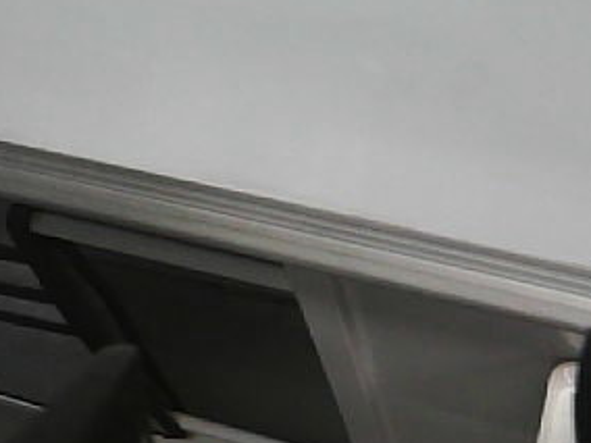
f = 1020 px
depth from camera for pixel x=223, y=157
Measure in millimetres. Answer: Around 321 mm
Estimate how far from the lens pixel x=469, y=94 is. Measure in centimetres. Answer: Around 27.8 cm
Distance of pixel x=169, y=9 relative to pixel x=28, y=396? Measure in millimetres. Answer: Around 480 mm
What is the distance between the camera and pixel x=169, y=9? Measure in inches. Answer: Around 12.0 in
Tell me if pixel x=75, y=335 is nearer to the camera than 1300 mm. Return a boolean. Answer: True
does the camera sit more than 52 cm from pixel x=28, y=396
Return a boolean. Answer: True
